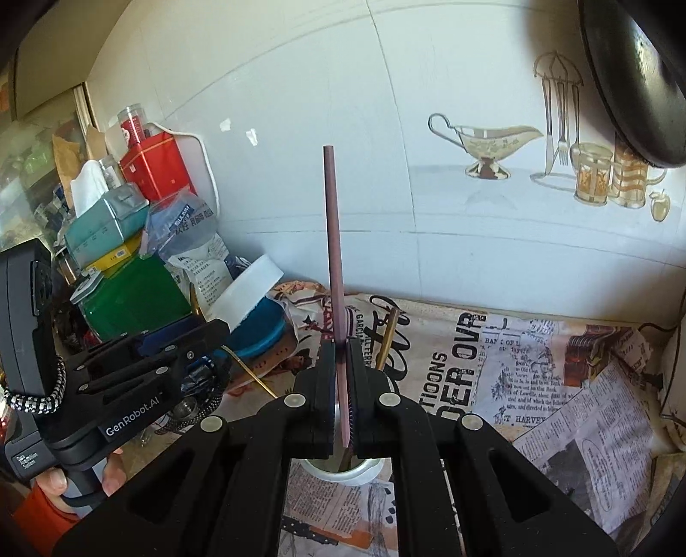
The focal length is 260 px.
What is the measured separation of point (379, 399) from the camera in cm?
7.8

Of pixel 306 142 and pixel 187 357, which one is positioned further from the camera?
pixel 306 142

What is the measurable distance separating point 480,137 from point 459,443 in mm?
292

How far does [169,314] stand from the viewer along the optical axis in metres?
0.421

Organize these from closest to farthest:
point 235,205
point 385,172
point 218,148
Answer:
point 385,172
point 218,148
point 235,205

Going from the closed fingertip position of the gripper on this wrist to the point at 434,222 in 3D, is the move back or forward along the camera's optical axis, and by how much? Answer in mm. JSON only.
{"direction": "forward", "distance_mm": 195}

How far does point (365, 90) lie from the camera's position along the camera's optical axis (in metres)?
0.245

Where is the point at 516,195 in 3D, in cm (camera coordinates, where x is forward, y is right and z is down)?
(24.7, 21.3, -10.4)

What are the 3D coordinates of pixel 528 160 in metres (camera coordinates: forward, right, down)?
(0.213, 0.215, -0.136)

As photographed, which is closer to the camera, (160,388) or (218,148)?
(160,388)

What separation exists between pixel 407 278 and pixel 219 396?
0.350 m

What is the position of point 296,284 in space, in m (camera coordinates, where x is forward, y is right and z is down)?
(0.454, -0.067, 0.003)

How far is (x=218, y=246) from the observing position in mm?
457

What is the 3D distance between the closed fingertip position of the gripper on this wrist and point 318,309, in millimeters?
353

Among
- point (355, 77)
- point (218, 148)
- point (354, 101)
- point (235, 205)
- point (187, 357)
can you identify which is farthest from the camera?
point (235, 205)

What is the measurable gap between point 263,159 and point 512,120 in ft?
1.137

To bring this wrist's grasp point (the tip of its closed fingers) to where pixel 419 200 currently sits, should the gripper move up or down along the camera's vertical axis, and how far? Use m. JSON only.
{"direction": "up", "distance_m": 0.142}

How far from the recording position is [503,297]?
34.1 cm

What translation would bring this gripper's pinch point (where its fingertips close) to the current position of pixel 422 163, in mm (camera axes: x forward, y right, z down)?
(151, 103, -178)

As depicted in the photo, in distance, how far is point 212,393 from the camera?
376mm

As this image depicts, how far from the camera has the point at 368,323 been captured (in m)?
0.466

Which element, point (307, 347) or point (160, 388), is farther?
point (307, 347)

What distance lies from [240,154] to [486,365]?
1.666 feet

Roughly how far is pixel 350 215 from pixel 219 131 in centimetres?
26.6

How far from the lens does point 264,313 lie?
46.8 centimetres

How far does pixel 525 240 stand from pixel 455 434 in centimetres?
31.3

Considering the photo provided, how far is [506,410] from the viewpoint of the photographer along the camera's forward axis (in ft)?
0.900
